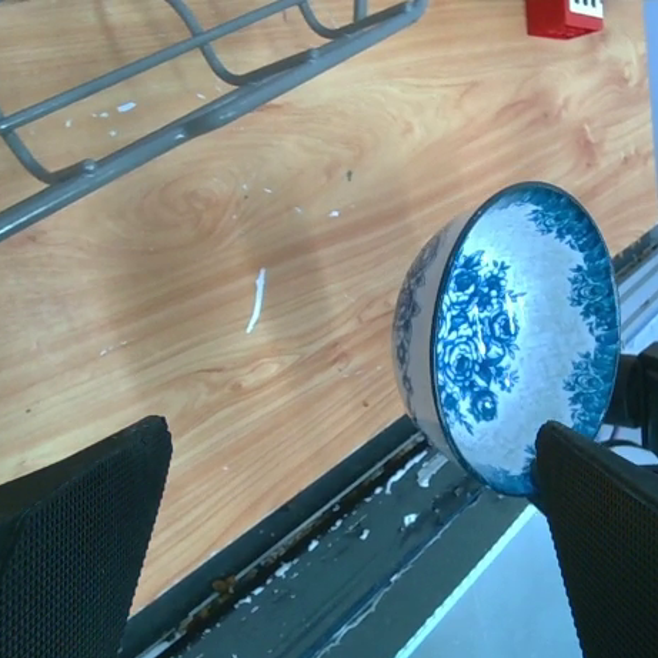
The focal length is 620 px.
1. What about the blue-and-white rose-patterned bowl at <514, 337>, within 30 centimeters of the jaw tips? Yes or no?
yes
